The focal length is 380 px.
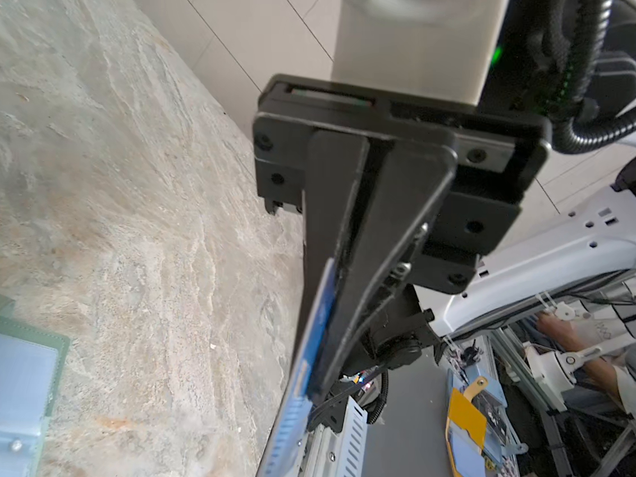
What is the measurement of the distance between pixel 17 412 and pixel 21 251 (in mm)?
125

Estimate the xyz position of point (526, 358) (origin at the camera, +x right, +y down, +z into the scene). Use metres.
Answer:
(0.670, 0.380, 1.344)

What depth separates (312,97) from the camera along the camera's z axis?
0.488 ft

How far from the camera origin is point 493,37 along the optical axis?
121 millimetres

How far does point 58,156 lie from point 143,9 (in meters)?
0.47

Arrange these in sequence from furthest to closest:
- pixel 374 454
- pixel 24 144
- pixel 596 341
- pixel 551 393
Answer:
pixel 551 393, pixel 596 341, pixel 374 454, pixel 24 144

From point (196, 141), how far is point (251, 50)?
0.23m

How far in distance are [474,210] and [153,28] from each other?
660 millimetres

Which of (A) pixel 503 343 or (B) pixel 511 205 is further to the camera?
(A) pixel 503 343

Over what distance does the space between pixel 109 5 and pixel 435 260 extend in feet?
2.09

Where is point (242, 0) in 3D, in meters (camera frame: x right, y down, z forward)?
(-0.134, -0.369, 0.664)

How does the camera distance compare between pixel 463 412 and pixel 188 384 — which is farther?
pixel 463 412

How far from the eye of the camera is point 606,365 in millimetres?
1236

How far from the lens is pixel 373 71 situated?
14.6cm

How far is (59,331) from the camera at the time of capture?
26.2cm

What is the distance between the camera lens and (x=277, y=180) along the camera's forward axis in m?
0.17

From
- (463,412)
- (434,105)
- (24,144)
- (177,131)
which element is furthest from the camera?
(463,412)

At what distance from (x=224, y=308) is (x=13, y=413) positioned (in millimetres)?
232

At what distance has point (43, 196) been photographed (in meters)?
0.31

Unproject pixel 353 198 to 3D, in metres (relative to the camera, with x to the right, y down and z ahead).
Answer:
(0.010, -0.011, 0.127)

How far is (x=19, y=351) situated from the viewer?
22.6cm

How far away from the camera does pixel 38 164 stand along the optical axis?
32.6cm

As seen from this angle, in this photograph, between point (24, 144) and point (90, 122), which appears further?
point (90, 122)
